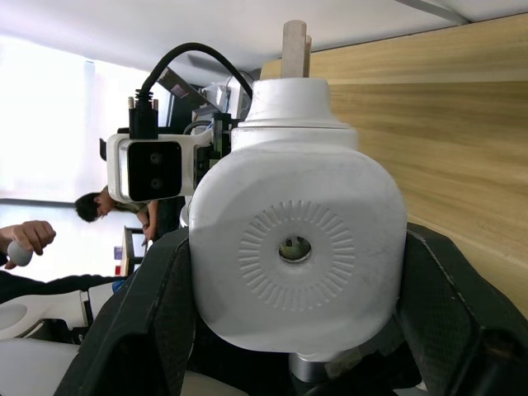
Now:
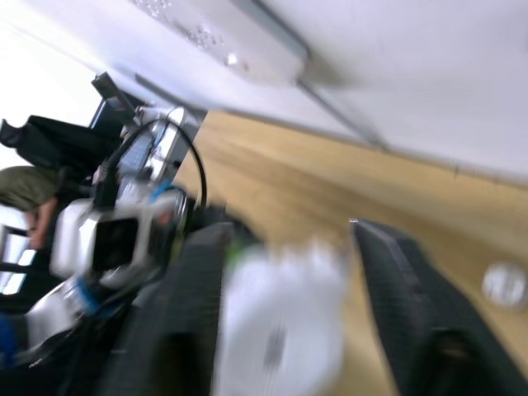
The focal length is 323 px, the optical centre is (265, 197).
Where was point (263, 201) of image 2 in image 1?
hidden
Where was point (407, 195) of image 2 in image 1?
[507, 61]
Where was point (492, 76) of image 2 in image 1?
out of view
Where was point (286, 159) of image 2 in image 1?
[351, 80]
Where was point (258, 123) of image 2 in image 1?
[313, 54]
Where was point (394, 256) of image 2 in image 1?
on the gripper
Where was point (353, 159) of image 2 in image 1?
[427, 48]
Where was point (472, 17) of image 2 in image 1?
out of view
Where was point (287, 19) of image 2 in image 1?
out of view
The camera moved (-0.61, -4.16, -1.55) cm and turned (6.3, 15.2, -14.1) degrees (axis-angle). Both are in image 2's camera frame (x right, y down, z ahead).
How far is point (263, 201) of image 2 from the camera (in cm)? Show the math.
Match in image 1: hidden, so can't triangulate
Estimated depth ≈ 57.9 cm
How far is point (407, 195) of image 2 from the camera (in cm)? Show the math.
Match in image 1: (507, 61)
Lens distortion: too large to triangulate
Estimated depth ≈ 39.0 cm
